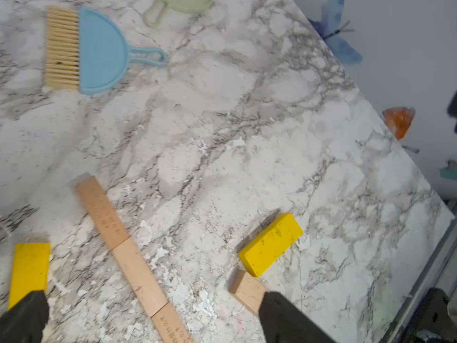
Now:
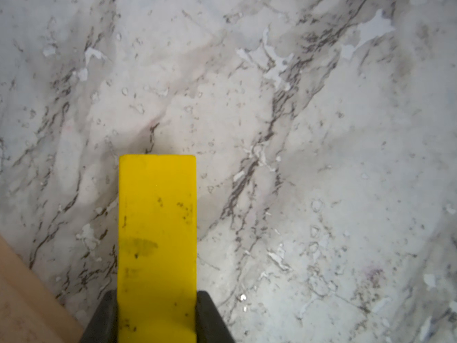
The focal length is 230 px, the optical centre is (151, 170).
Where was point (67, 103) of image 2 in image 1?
[128, 140]
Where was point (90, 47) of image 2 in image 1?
[140, 124]
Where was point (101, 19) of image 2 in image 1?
[145, 116]
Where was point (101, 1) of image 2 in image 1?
[146, 110]
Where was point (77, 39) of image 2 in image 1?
[136, 120]
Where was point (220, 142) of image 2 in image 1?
[180, 167]
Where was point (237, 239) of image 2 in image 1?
[182, 204]
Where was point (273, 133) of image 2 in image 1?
[199, 169]
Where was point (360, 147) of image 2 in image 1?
[230, 181]
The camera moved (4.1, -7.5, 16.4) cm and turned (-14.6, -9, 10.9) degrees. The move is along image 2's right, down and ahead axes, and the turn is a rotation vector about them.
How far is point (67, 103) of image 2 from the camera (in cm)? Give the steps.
Match in image 1: (128, 140)
Lens distortion: small
With the camera's turn undone = (128, 140) rotated by (14.6, 9, -10.9) degrees = (152, 79)
Disparity in x = 152 − 67 = 85 px
Pixels from centre = 152 − 151 = 1 px
Depth = (focal length × move right − pixels from centre × move ahead) / disparity = (230 × 4.1 − 1 × 16.4) / 85 = (943 − 16.4) / 85 = 926.6 / 85 = 10.9 cm
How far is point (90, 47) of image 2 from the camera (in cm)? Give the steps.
Match in image 1: (140, 124)
Lens distortion: small, but non-square pixels can throw off triangulation
Depth ≈ 10.7 cm
